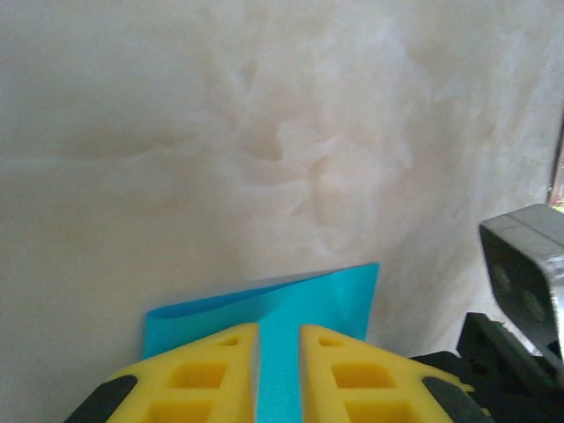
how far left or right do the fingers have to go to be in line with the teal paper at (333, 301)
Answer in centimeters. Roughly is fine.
2 cm to the right
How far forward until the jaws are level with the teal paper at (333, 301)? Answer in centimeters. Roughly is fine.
3 cm
